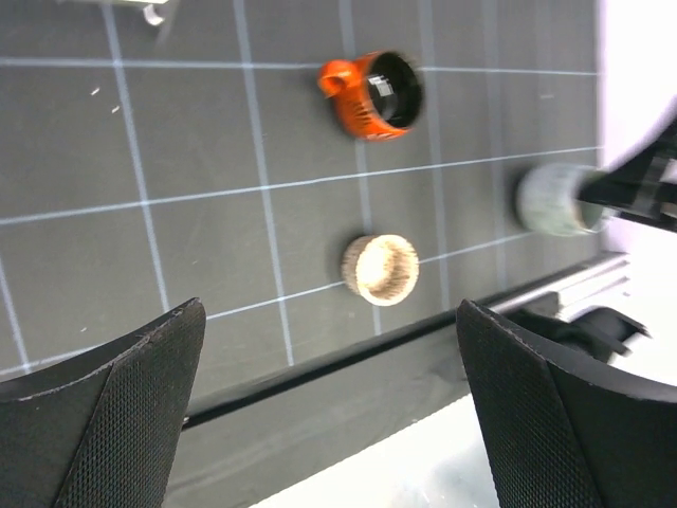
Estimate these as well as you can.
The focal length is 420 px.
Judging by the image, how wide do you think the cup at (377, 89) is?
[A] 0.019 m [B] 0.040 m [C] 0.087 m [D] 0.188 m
C
